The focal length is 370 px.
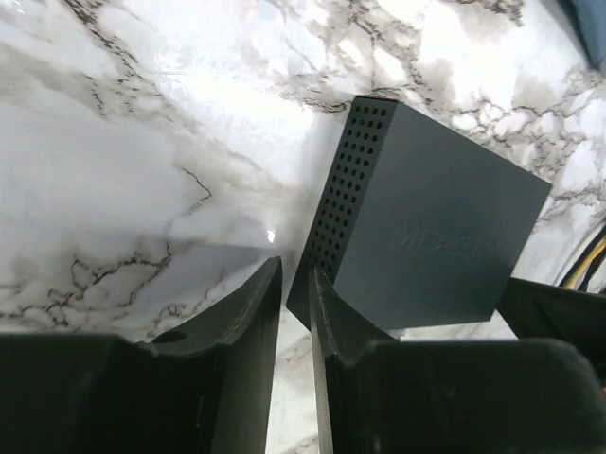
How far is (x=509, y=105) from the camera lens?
0.220 m

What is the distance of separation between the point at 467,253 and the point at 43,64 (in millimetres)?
197

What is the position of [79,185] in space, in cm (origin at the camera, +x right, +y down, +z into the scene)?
(-6.8, -1.4, 11.0)

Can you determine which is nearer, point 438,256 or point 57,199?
point 57,199

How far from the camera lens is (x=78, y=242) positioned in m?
0.115

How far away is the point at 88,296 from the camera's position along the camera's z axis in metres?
0.123

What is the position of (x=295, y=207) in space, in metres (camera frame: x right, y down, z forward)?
(-0.004, -0.010, 0.158)

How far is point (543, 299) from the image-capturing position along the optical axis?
24.2 cm

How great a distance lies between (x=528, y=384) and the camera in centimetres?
3.1

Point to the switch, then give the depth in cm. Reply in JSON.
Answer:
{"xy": [436, 227], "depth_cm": 17.6}

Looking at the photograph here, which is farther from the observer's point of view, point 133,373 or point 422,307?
point 422,307

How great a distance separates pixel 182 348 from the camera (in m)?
0.073

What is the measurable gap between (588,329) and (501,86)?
0.157 metres

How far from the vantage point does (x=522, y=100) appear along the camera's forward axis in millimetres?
226

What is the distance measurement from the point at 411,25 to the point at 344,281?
0.372ft

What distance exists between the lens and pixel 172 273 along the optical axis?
137mm

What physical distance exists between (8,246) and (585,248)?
477 mm

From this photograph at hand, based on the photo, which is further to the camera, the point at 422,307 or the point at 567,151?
the point at 567,151
